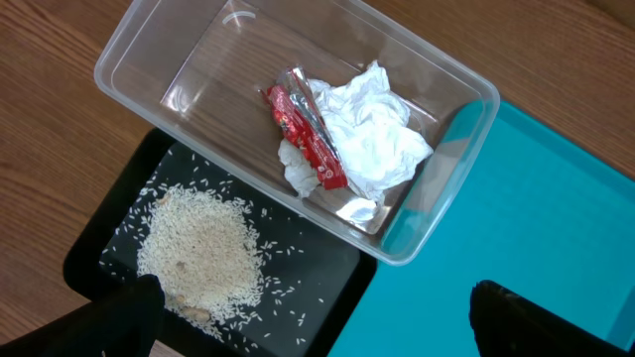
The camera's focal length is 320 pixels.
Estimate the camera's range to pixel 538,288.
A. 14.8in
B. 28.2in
A
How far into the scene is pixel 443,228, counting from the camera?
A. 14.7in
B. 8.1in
A
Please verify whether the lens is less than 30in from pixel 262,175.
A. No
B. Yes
B
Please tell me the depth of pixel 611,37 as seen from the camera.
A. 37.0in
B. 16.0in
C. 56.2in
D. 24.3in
B
